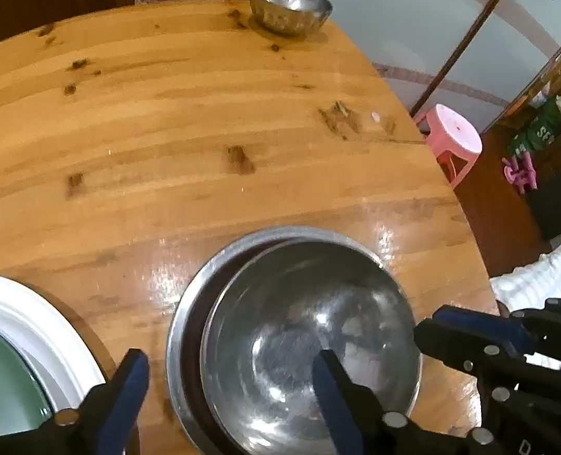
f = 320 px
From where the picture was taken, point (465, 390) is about 234 mm away.
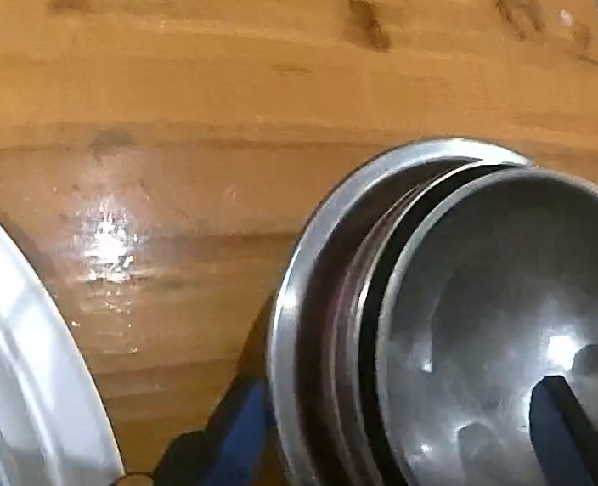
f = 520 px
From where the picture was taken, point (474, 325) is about 143 mm away.
